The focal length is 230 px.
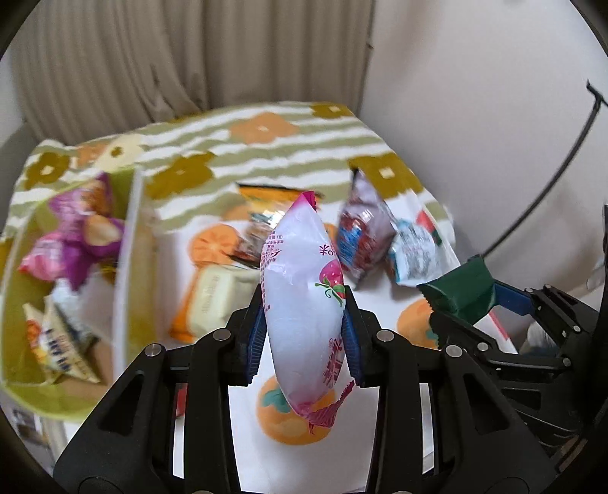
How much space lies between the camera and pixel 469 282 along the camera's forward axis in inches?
5.64

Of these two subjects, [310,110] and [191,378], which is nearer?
[191,378]

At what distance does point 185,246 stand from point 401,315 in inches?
13.11

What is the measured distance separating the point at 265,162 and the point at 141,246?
0.634m

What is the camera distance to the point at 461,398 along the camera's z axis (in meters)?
0.042

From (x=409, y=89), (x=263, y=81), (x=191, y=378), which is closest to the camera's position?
(x=191, y=378)

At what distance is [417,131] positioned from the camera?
893mm

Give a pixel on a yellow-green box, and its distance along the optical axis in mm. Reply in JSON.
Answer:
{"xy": [125, 266], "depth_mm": 167}

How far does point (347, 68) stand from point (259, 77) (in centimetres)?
51.3

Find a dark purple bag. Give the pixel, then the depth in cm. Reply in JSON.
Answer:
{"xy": [361, 236], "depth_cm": 26.0}

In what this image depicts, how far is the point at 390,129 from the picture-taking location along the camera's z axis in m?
1.065

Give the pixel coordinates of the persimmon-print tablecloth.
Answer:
(246,436)

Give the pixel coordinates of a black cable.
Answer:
[550,182]

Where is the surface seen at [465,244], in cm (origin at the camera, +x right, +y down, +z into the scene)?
(63.4, 4.2, 76.1)

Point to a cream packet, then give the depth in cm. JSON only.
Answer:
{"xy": [210, 294], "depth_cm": 23.1}

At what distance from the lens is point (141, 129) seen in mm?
872

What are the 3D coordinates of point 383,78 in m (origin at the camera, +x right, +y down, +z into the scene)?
(0.416, -0.806, 0.976)

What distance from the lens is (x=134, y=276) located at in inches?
7.22

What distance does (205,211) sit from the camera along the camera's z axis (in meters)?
0.601

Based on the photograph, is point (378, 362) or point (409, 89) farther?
point (409, 89)

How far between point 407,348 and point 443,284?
101 millimetres

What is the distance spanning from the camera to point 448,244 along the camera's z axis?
31.6cm
